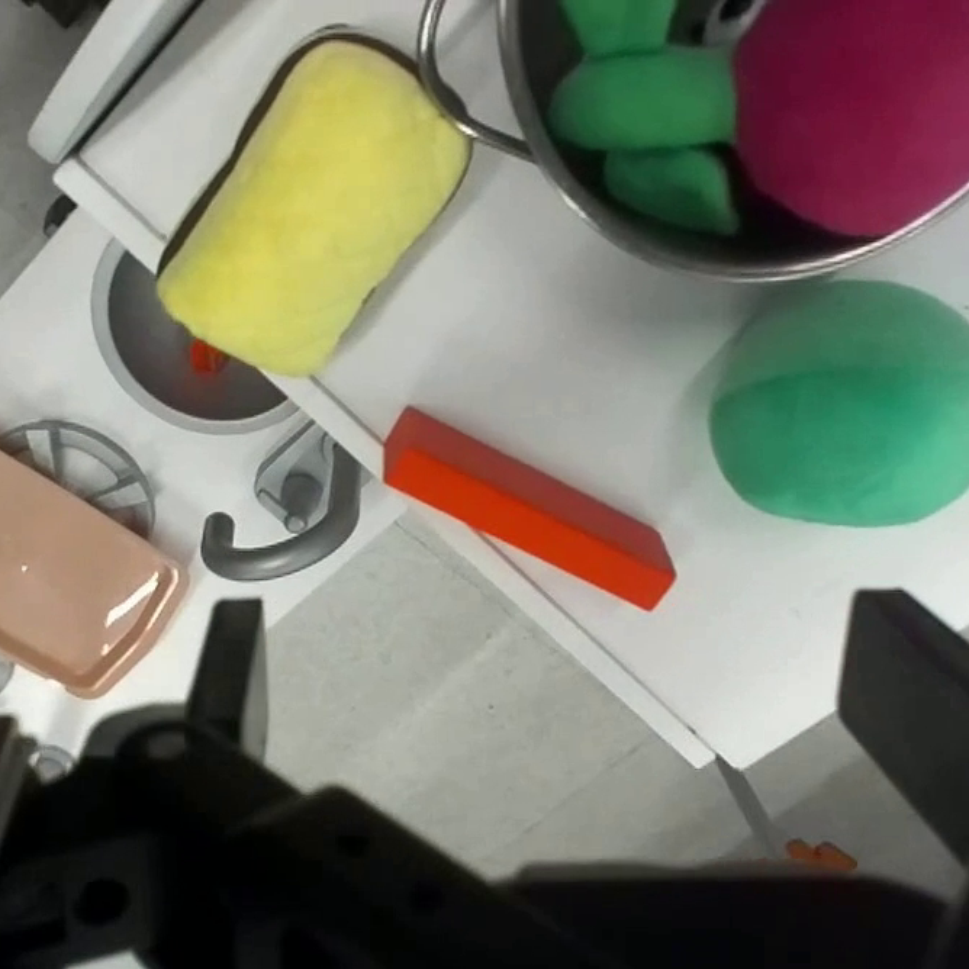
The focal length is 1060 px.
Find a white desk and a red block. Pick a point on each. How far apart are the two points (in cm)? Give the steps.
White desk: at (559, 334), depth ≈ 30.7 cm
Red block: at (530, 509), depth ≈ 30.1 cm
Gap across the image ≈ 5.2 cm
Depth gap = 30.7 − 30.1 = 0.6 cm
Total distance = √(gap across the image² + depth gap²) = √(5.2² + 0.6²) = 5.2 cm
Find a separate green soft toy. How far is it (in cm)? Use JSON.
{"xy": [856, 406], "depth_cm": 25.5}
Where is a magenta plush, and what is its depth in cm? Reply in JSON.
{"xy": [907, 116], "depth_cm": 20.5}
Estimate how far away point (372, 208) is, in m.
0.246
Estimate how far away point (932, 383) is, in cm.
25.0
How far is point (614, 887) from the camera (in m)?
0.094
